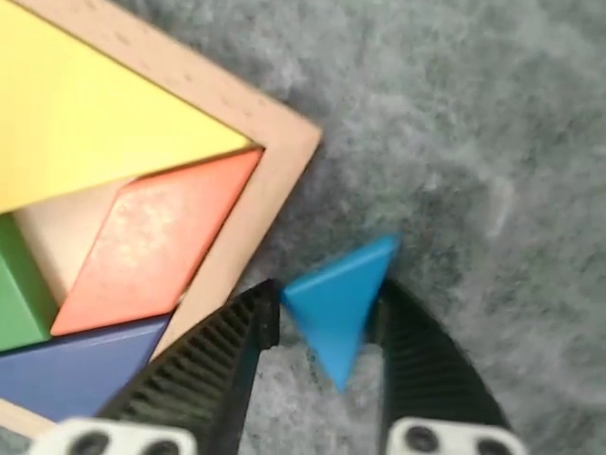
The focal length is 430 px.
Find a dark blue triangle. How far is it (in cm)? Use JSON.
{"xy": [75, 370], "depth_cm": 12.0}
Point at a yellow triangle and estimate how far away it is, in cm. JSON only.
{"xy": [85, 124], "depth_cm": 9.6}
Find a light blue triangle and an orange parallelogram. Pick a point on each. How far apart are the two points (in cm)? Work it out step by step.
Light blue triangle: pixel (336, 302), depth: about 11.1 cm
Orange parallelogram: pixel (151, 238), depth: about 10.7 cm
Gap across the image: about 4.9 cm
Depth gap = 11.1 - 10.7 = 0.4 cm
Total distance = sqrt(gap across the image^2 + depth gap^2) = sqrt(4.9^2 + 0.4^2) = 4.9 cm
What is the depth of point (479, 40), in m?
0.097
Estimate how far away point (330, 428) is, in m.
0.135
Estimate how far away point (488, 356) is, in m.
0.125
